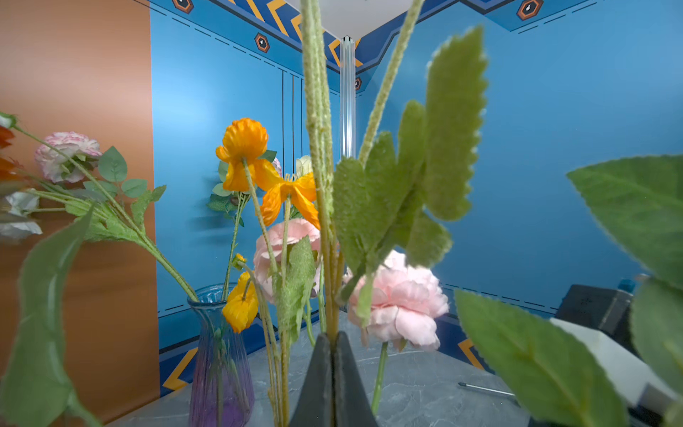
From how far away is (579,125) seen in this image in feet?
1.616

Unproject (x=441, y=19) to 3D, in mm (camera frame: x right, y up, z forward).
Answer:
(306, 500, 673)

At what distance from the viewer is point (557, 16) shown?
0.511 metres

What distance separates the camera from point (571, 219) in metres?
0.505

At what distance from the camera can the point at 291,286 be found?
0.556 ft

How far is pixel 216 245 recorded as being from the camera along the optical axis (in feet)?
1.944

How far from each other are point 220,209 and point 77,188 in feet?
0.719

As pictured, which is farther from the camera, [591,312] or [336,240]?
[591,312]

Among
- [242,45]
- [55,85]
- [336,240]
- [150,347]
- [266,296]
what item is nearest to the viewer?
[336,240]

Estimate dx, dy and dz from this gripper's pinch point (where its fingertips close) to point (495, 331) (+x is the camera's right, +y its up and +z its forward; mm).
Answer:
(63, 7, -3)

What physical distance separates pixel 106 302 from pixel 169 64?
46.3cm

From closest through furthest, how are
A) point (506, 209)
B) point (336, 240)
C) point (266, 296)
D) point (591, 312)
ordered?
point (336, 240), point (591, 312), point (266, 296), point (506, 209)

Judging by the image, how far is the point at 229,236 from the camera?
2.019 feet

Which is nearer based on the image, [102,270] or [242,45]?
[102,270]

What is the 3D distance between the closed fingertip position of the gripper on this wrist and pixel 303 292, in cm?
8.0

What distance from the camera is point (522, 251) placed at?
563 mm

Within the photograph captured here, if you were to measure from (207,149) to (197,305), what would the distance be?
34.7 centimetres

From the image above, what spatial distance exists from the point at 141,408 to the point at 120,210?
381mm

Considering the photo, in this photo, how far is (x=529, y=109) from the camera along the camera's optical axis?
0.548 metres

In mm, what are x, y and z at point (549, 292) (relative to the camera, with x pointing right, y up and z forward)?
(482, -173, 531)

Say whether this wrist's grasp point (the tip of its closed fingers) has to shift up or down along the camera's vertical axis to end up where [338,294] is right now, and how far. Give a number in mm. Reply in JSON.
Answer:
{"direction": "up", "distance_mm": 20}

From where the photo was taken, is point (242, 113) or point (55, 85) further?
point (242, 113)

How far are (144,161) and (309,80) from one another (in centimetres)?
54.9

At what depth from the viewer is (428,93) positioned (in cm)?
7.0

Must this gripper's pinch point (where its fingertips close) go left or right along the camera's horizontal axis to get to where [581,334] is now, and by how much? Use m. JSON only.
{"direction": "right", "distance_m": 0.131}

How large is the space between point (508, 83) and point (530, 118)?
0.097 metres

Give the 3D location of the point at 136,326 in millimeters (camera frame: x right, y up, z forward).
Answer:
(-396, -222, 481)
